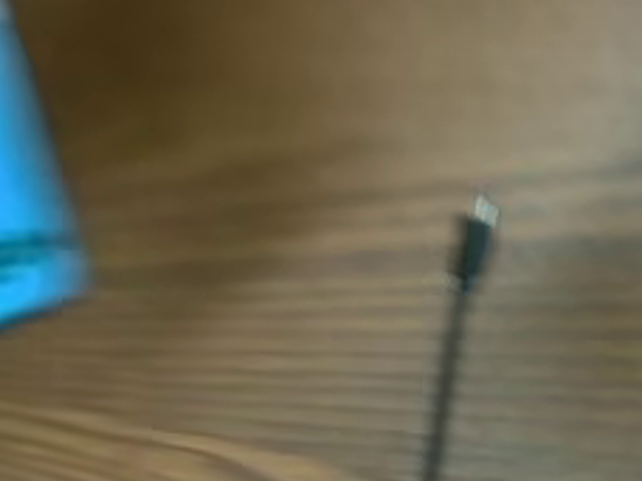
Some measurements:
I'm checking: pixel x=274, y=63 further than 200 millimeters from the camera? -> yes
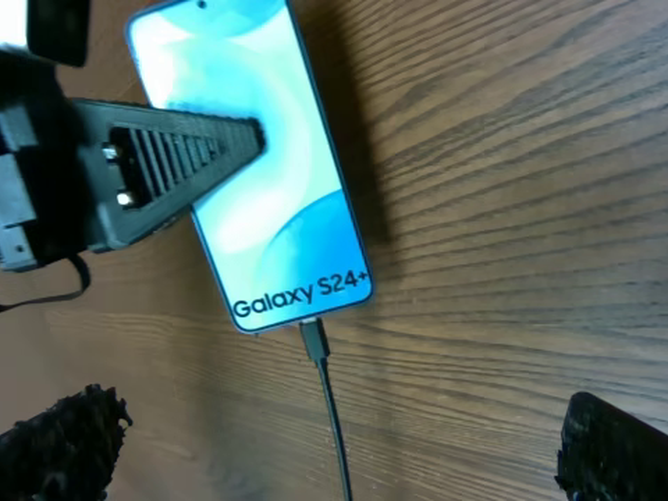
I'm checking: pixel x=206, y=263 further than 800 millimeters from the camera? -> no
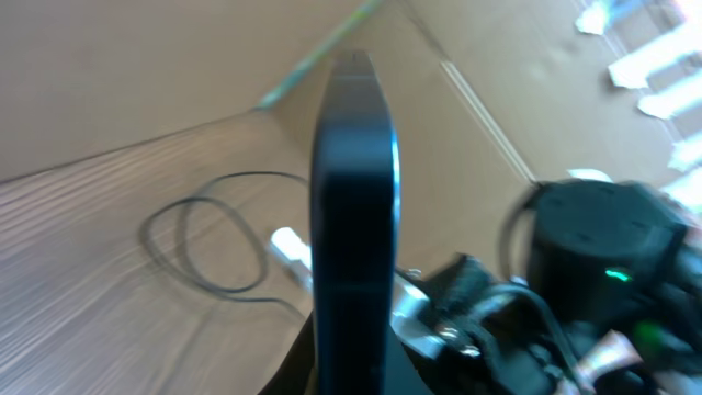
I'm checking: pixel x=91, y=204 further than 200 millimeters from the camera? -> yes
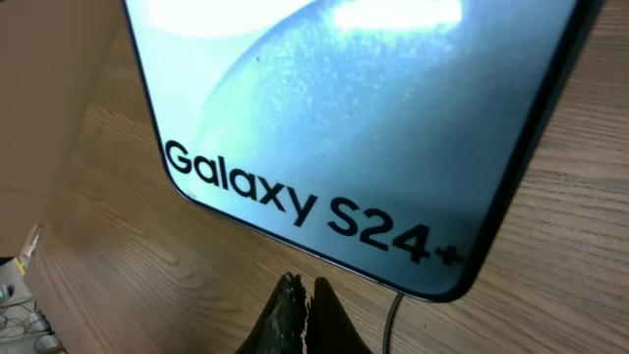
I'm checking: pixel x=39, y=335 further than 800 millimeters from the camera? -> yes
